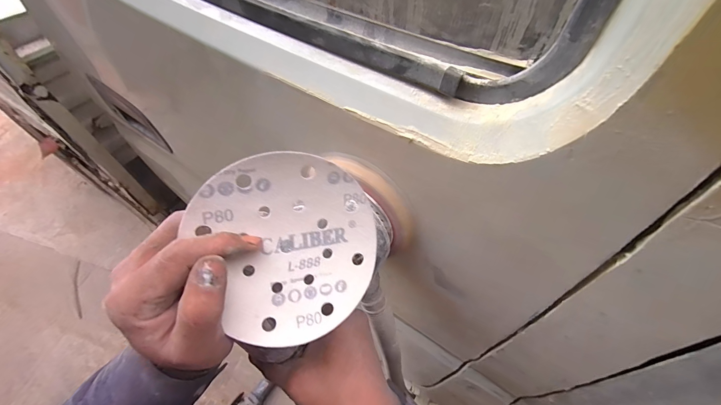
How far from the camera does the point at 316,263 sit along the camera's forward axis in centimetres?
24.9

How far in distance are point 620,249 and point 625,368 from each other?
15.5cm

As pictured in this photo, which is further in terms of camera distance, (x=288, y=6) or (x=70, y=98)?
(x=70, y=98)

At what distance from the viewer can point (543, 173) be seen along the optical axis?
20.9 centimetres

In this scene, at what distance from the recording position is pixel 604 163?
0.184m

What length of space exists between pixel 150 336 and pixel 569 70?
1.024ft

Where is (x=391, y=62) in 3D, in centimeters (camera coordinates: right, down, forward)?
(2.5, -11.3, 25.3)

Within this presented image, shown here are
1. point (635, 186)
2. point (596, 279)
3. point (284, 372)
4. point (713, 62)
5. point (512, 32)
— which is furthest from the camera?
point (284, 372)

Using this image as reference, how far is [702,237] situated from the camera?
180 millimetres

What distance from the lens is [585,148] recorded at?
186 mm

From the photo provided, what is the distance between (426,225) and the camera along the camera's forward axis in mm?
308

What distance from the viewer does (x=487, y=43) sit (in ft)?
0.731

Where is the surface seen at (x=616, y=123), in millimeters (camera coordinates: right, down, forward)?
(138, -43, 170)

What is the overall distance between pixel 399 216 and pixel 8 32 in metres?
1.013

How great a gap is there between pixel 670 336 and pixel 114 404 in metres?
0.432

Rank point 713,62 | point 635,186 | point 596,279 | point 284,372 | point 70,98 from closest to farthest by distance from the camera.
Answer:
point 713,62 < point 635,186 < point 596,279 < point 284,372 < point 70,98

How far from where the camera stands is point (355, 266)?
259mm

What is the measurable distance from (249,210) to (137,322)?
0.317 feet

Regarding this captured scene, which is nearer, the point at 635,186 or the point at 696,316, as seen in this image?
the point at 635,186

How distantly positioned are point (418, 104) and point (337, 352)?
0.750 ft

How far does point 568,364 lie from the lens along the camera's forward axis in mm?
327

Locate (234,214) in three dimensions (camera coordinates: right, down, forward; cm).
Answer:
(-9.0, 0.8, 22.3)

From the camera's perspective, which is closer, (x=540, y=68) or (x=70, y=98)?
(x=540, y=68)
